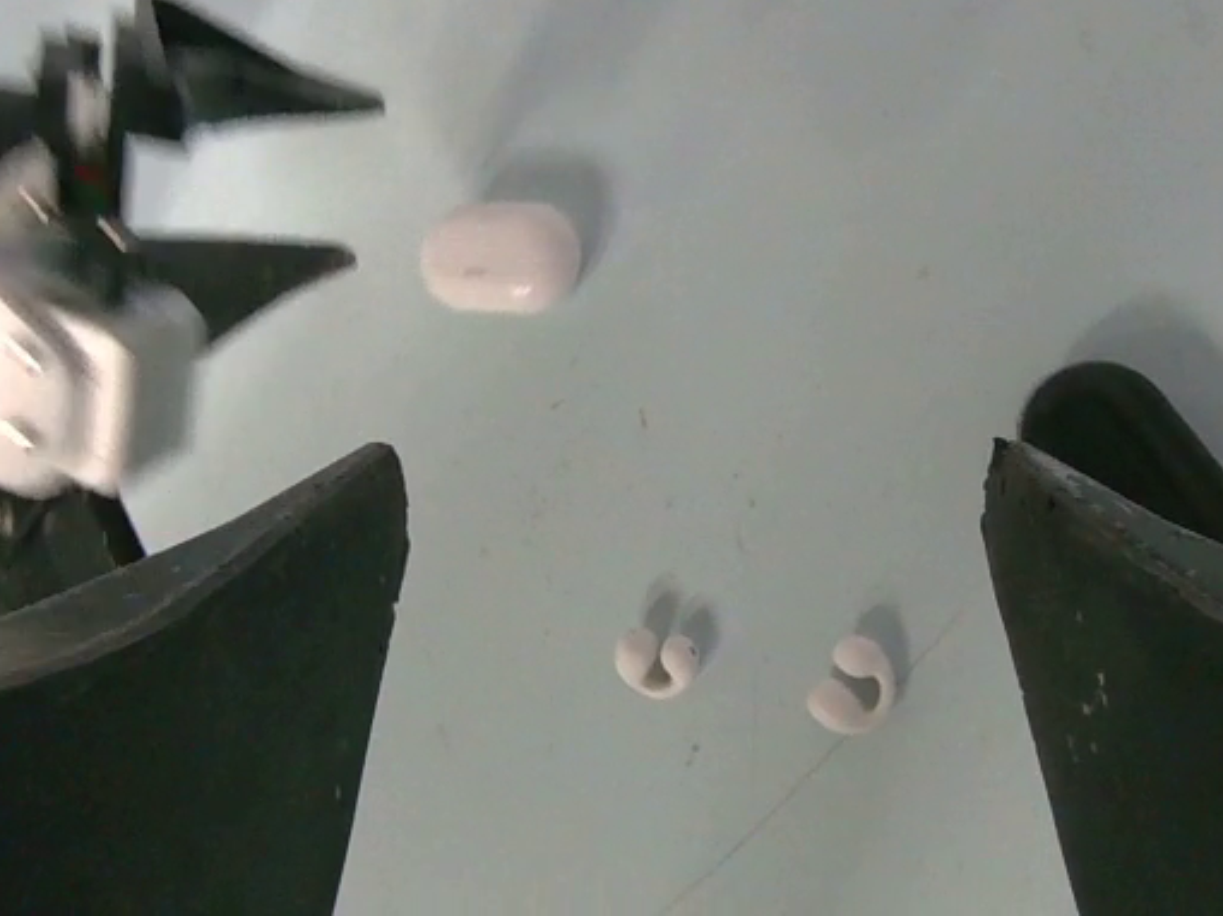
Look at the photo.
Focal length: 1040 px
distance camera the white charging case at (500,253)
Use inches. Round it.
15
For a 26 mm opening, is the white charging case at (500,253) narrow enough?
no
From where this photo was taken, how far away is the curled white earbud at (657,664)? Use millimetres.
342
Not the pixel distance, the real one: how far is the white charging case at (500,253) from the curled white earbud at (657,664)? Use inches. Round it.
6
